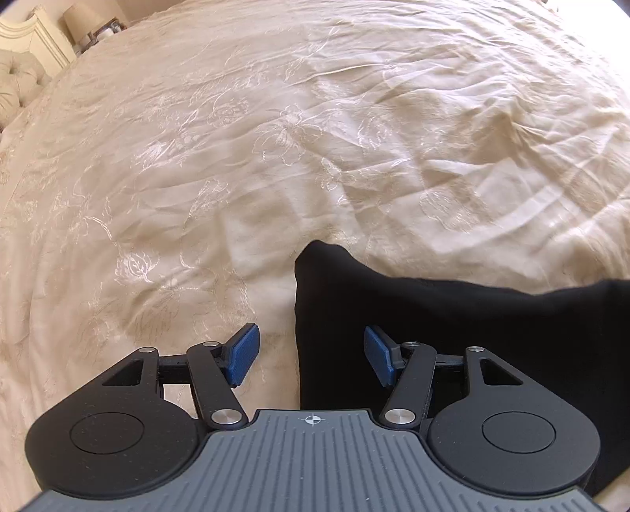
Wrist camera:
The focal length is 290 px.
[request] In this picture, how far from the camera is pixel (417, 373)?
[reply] 79 millimeters, roughly.
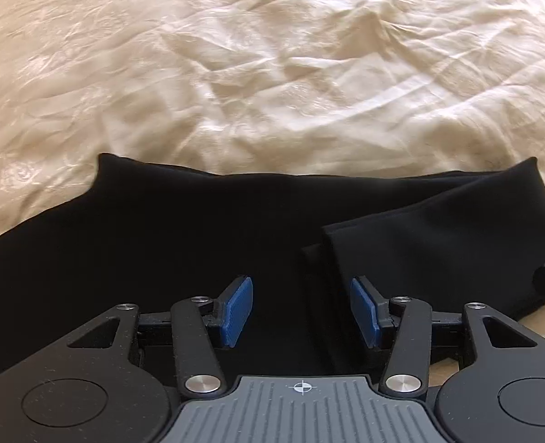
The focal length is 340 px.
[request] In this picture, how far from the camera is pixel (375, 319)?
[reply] 95 millimeters, roughly.
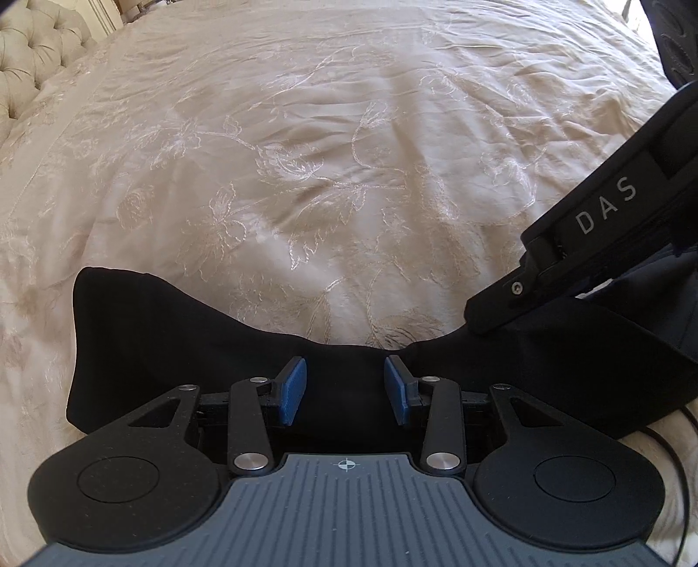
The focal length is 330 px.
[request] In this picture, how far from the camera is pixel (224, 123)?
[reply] 284 millimeters, roughly.
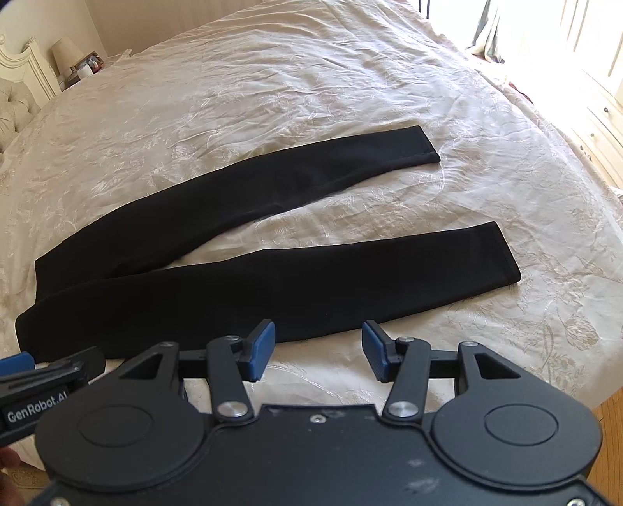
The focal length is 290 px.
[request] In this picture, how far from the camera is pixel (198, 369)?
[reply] 81 millimeters, roughly.
